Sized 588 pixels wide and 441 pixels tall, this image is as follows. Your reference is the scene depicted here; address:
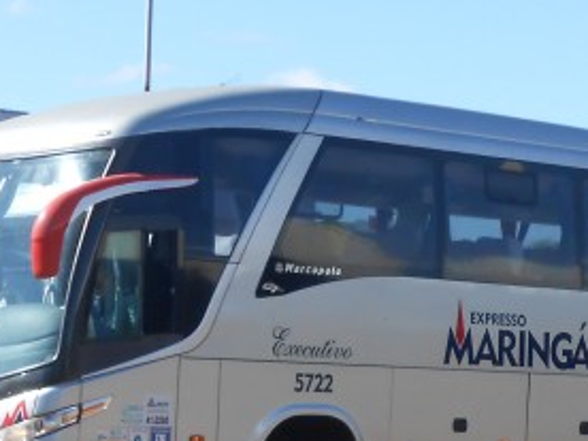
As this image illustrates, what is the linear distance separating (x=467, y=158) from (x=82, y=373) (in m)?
4.03

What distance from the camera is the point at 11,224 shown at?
15688 mm

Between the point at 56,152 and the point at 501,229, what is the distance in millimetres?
3903

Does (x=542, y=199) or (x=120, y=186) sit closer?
(x=120, y=186)

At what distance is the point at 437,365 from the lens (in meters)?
17.0

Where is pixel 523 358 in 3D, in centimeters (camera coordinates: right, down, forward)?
(192, 116, 1767)

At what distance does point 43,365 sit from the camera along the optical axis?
15087 mm

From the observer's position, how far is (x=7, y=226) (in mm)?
15697

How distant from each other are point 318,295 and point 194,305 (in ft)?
3.69

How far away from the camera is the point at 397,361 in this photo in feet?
55.0

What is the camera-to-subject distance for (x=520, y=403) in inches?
696

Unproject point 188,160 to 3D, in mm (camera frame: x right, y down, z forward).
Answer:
(-770, -435, 15627)

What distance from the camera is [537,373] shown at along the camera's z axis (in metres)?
17.8

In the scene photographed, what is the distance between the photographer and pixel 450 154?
1724 cm

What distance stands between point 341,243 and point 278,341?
954 millimetres

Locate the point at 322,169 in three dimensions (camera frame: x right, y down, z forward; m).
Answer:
(0.22, -0.39, 16.23)

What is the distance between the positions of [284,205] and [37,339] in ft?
7.02

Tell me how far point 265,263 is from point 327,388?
3.88 ft

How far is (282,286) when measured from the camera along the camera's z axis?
16.0 metres
